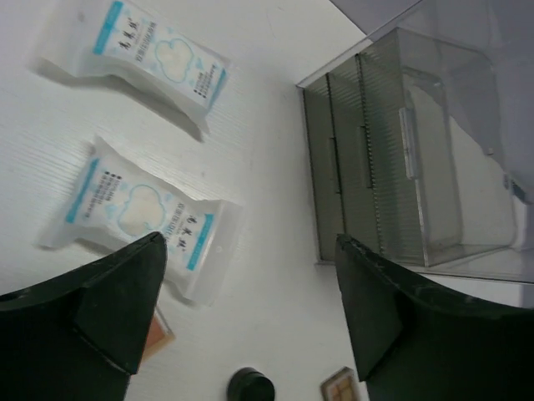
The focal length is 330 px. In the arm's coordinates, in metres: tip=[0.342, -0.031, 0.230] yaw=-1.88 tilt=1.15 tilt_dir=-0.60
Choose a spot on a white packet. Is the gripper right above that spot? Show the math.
White packet: at (118, 204)
Going straight down, the gripper lands at: (140, 252)
Error right in the picture ≈ -0.031 m
Error up in the picture ≈ 0.039 m
Picture right, in the arm's axes = (cos(yaw), sin(yaw)) = (cos(-1.88), sin(-1.88)) = (-0.304, -0.953)
Picture up, in the arm's axes = (-sin(yaw), cos(yaw)) = (0.953, -0.304)
Move = error right * picture right + error up * picture up = -0.031 * (-0.304, -0.953) + 0.039 * (0.953, -0.304) = (0.047, 0.018) m
New position = tip + move = (0.342, -0.031) + (0.047, 0.018) = (0.389, -0.013) m
Length of the move = sqrt(0.047^2 + 0.018^2) = 0.050 m
Lined up (within 0.02 m)? 0.050 >= 0.02, so no
